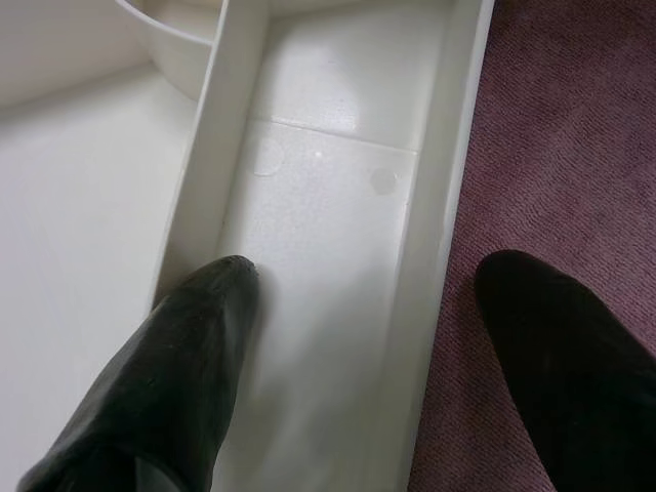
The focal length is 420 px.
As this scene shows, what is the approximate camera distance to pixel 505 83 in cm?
13.5

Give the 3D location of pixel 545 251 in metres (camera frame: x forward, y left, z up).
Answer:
(0.126, -0.065, -0.001)

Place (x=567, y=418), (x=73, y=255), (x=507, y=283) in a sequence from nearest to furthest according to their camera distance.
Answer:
(x=567, y=418)
(x=507, y=283)
(x=73, y=255)

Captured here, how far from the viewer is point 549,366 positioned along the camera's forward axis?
0.070m

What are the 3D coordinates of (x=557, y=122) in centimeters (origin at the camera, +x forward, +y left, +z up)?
(13.2, -7.2, 4.1)

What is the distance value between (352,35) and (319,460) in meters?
0.121

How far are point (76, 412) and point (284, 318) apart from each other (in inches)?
2.37

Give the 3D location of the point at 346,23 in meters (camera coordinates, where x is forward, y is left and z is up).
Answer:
(0.125, -0.004, 0.068)

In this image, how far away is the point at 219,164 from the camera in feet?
0.374

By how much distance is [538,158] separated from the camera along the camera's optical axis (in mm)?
131

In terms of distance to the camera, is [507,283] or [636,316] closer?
[507,283]

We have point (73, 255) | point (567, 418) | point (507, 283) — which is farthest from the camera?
point (73, 255)

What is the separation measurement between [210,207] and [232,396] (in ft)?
0.179

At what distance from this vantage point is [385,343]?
4.38 inches

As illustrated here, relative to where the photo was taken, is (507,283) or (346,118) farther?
(346,118)

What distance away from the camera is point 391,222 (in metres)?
0.116

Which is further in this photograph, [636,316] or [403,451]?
[636,316]

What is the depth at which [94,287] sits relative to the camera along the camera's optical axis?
0.386 feet

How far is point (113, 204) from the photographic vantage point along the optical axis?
0.121 meters

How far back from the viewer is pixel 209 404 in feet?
0.208

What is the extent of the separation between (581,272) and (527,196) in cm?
2.8

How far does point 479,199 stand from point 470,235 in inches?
0.46

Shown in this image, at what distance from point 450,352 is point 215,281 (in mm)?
76
